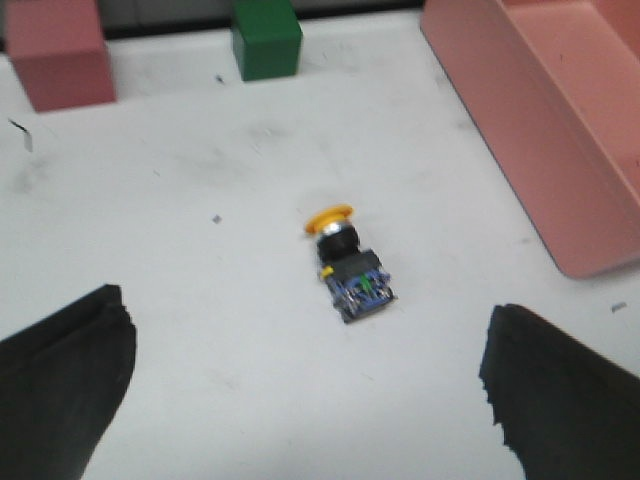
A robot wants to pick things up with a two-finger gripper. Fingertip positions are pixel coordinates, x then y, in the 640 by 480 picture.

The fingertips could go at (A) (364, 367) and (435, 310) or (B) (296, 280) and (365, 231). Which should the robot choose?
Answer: B

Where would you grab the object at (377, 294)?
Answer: [[305, 285], [378, 252]]

